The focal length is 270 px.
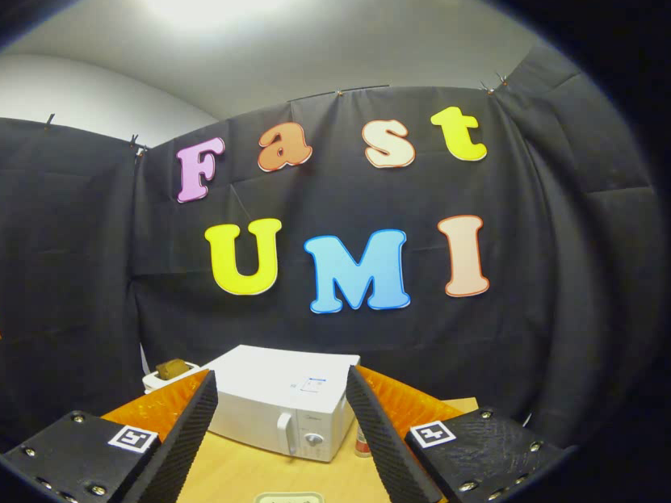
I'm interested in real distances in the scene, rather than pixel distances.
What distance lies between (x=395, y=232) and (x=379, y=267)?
0.441 ft

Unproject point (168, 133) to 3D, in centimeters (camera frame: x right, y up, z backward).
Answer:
(-152.2, 135.6, -187.1)

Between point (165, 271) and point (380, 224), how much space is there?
3.030ft

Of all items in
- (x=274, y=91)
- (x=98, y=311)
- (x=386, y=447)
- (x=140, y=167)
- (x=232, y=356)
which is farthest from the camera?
(x=274, y=91)

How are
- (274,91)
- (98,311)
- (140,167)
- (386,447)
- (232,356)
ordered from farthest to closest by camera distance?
1. (274,91)
2. (140,167)
3. (98,311)
4. (232,356)
5. (386,447)

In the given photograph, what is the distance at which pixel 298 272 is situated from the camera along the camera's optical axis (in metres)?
0.85

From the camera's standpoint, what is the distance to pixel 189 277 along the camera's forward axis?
3.073ft

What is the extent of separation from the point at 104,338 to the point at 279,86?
9.298 feet

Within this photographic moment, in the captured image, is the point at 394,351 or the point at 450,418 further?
the point at 394,351

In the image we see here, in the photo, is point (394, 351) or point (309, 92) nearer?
point (394, 351)

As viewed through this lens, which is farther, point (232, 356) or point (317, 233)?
point (317, 233)

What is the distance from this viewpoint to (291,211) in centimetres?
87.5

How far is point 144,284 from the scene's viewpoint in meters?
0.98

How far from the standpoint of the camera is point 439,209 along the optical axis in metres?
0.78

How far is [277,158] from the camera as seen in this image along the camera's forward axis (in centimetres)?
90.9

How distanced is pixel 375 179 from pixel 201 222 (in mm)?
706

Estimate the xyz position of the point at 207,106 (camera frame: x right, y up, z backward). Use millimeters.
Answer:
(-1329, 1926, -2248)

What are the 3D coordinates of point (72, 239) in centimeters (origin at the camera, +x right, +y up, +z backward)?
(-112.7, 8.8, -68.3)

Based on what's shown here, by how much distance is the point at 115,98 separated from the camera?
128.3 cm

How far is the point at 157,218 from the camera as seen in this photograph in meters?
1.00

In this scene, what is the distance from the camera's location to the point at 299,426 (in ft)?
1.38

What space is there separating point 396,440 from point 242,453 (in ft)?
2.19

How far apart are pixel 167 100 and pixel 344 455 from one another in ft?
10.71
